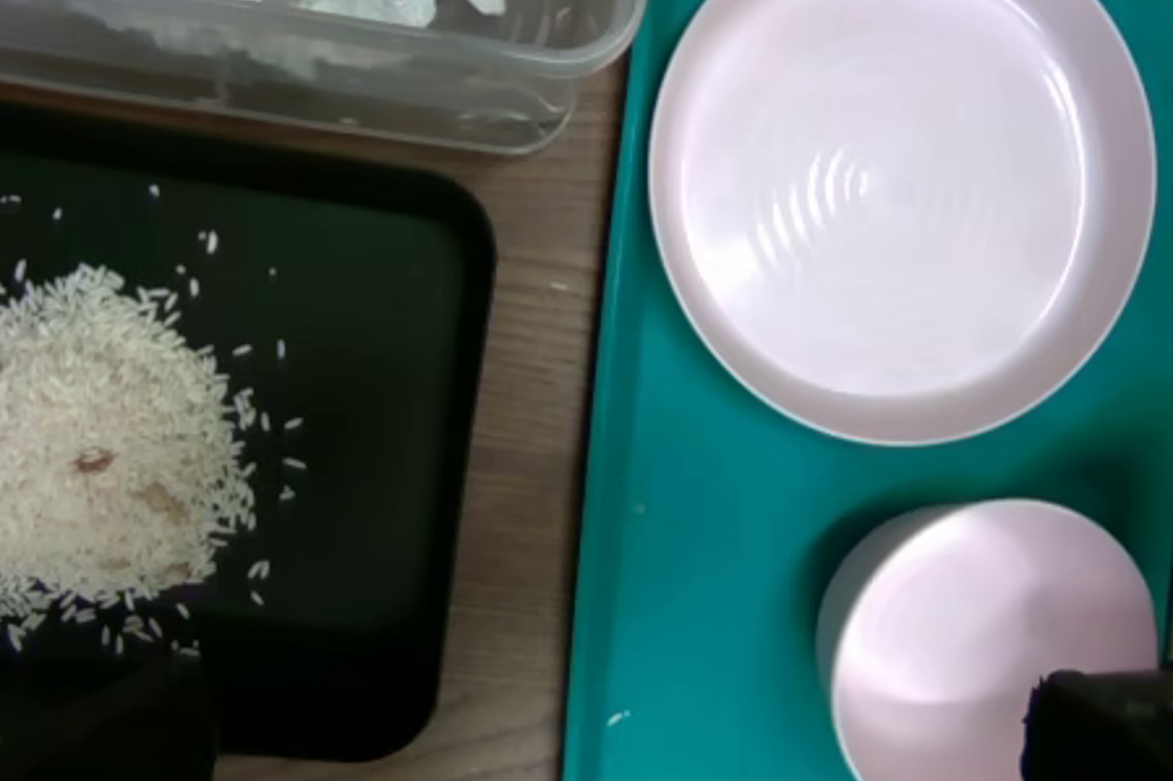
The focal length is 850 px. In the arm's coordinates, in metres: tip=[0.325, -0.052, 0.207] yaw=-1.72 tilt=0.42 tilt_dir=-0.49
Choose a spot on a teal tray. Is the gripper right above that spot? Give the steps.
Teal tray: at (735, 497)
Going straight down, the gripper lands at: (532, 463)
Gap right in the image ≈ 0.075 m
Gap up in the image ≈ -0.013 m
Image right, in the arm's axes = (cos(yaw), sin(yaw)) = (cos(-1.72), sin(-1.72)) = (-0.149, -0.989)
Image up, in the arm's axes = (-sin(yaw), cos(yaw)) = (0.989, -0.149)
Move = gap right * image right + gap up * image up = 0.075 * (-0.149, -0.989) + (-0.013) * (0.989, -0.149) = (-0.024, -0.072) m
Target = tip + move = (0.325, -0.052) + (-0.024, -0.072) = (0.301, -0.124) m
Distance to move = sqrt((-0.024)^2 + (-0.072)^2) = 0.076 m
Lined up (within 0.02 m)? 0.076 >= 0.02, so no
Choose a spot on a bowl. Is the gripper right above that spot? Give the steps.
Bowl: at (983, 596)
Going straight down, the gripper lands at: (532, 463)
Gap right in the image ≈ 0.174 m
Gap up in the image ≈ -0.053 m
Image right, in the arm's axes = (cos(yaw), sin(yaw)) = (cos(-1.72), sin(-1.72)) = (-0.149, -0.989)
Image up, in the arm's axes = (-sin(yaw), cos(yaw)) = (0.989, -0.149)
Move = gap right * image right + gap up * image up = 0.174 * (-0.149, -0.989) + (-0.053) * (0.989, -0.149) = (-0.078, -0.164) m
Target = tip + move = (0.325, -0.052) + (-0.078, -0.164) = (0.247, -0.216) m
Distance to move = sqrt((-0.078)^2 + (-0.164)^2) = 0.182 m
Lined up (within 0.02 m)? 0.182 >= 0.02, so no
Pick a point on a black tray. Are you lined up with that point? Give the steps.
Black tray: at (322, 662)
Going straight down, the gripper lands at: (532, 463)
Gap right in the image ≈ -0.073 m
Gap up in the image ≈ -0.070 m
Image right, in the arm's axes = (cos(yaw), sin(yaw)) = (cos(-1.72), sin(-1.72)) = (-0.149, -0.989)
Image up, in the arm's axes = (-sin(yaw), cos(yaw)) = (0.989, -0.149)
Move = gap right * image right + gap up * image up = -0.073 * (-0.149, -0.989) + (-0.070) * (0.989, -0.149) = (-0.058, 0.083) m
Target = tip + move = (0.325, -0.052) + (-0.058, 0.083) = (0.267, 0.031) m
Distance to move = sqrt((-0.058)^2 + 0.083^2) = 0.101 m
Lined up (within 0.02 m)? 0.101 >= 0.02, so no
